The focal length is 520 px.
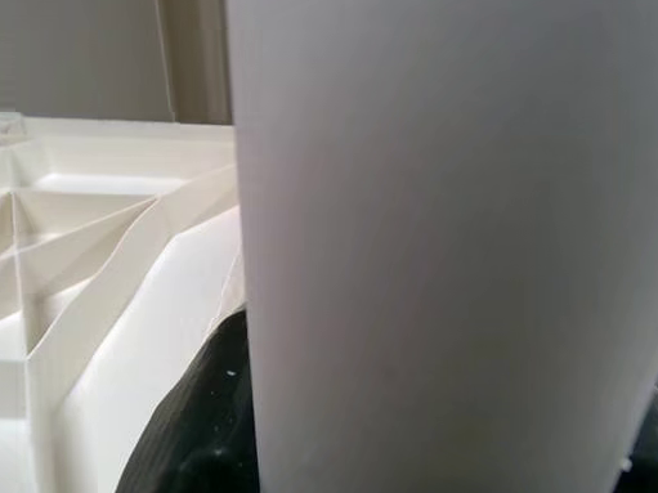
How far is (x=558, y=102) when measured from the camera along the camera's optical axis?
0.042 metres

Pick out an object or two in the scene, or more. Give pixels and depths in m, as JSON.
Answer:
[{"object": "leg", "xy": [474, 256], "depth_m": 0.048}]

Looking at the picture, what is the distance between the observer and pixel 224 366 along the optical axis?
67 millimetres

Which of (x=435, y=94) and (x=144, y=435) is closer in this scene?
(x=435, y=94)

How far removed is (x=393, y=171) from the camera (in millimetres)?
46

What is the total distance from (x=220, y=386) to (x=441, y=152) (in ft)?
0.131

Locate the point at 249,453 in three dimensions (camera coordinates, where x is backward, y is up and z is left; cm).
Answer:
(-5.9, -2.3, 0.9)

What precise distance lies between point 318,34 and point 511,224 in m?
0.024

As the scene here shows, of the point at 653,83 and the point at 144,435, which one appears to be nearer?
the point at 653,83

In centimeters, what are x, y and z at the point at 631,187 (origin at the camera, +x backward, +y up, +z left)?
(-4.6, 0.5, -2.7)

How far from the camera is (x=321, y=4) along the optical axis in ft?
0.145

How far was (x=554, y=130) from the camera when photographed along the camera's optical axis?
0.141 ft

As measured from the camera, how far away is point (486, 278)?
49 millimetres

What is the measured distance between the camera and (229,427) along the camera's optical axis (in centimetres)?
6.0

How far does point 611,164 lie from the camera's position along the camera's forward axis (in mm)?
44

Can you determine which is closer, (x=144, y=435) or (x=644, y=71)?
(x=644, y=71)

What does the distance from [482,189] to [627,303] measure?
0.83 inches
